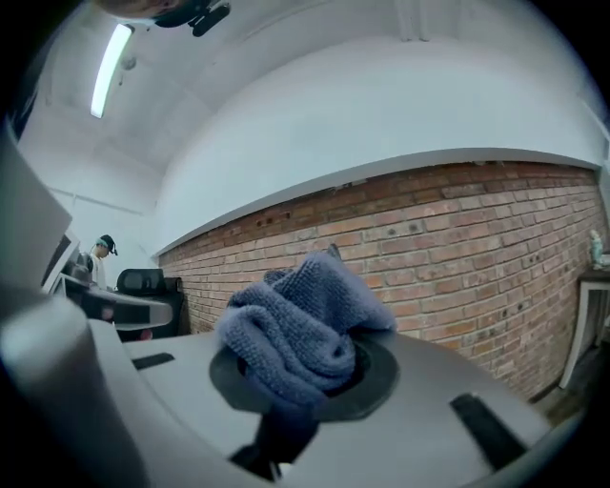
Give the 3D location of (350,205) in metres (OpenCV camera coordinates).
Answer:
(0.182, -0.165, 0.596)

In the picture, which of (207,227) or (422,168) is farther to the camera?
(207,227)

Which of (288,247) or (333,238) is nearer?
(333,238)

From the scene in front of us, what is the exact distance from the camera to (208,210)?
0.82 metres

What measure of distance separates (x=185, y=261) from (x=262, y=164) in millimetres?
1249

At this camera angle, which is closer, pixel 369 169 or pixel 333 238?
pixel 369 169

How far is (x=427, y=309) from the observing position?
41.3 cm

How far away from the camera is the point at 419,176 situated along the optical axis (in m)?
0.48

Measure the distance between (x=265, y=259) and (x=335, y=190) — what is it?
0.49 meters

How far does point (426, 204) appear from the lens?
1.529 feet

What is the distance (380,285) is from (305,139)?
2.297 feet

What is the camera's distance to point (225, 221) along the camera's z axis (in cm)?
83.2

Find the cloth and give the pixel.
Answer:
(299, 328)

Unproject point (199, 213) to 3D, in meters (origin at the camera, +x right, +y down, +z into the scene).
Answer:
(-0.768, -0.218, 0.870)

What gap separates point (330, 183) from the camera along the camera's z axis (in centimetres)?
56.5

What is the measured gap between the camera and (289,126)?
0.64 m

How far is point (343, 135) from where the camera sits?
50.2 centimetres

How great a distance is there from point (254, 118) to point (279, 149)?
20.37 inches
